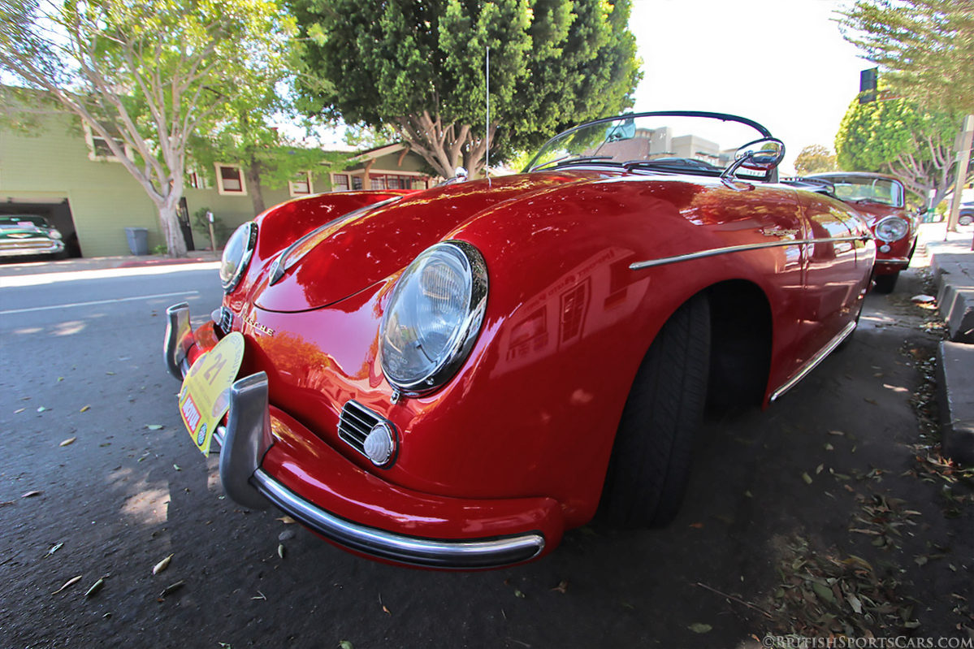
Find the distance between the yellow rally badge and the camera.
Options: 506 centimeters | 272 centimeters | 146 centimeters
146 centimeters
